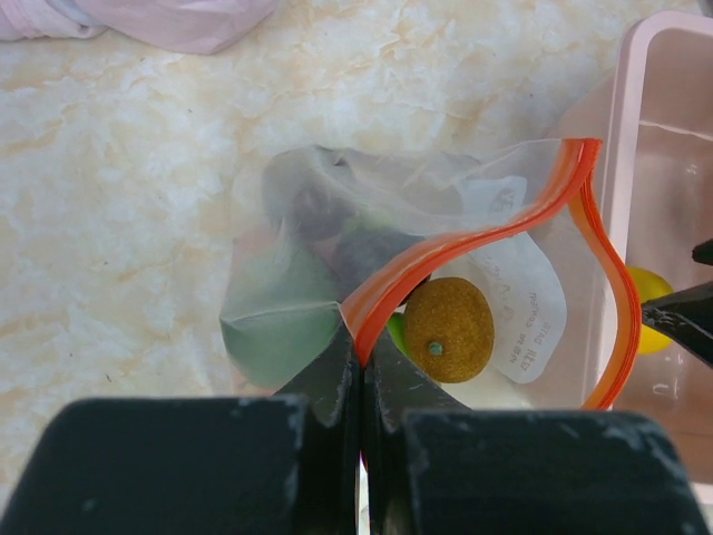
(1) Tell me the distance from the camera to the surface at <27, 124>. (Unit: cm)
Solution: around 34.8 centimeters
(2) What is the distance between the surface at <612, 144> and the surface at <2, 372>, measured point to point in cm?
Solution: around 46.5 centimeters
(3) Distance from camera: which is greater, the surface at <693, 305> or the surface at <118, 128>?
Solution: the surface at <118, 128>
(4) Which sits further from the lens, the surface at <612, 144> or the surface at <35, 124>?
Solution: the surface at <35, 124>
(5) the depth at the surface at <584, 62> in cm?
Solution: around 41.4 centimeters
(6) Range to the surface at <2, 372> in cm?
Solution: around 33.5 centimeters
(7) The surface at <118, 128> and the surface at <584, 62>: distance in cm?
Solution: around 42.7 centimeters
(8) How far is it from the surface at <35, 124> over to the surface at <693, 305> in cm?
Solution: around 49.4 centimeters
